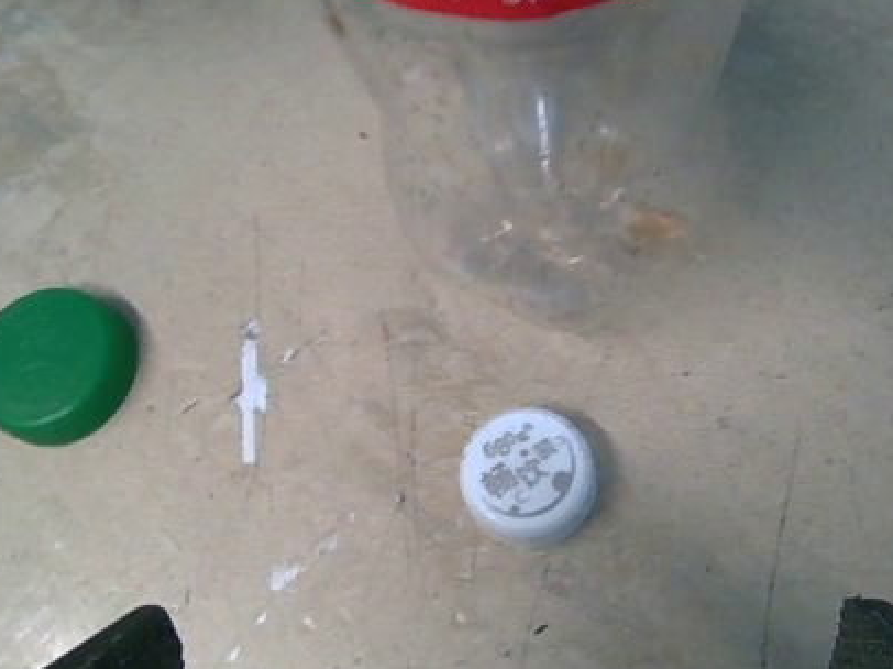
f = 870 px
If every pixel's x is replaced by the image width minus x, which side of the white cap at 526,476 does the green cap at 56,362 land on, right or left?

right

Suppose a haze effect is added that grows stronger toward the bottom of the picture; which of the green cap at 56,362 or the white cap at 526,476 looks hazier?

the white cap

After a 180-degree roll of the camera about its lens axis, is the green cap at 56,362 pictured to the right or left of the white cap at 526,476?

right

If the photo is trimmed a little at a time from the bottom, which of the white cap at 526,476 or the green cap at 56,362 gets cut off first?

the white cap

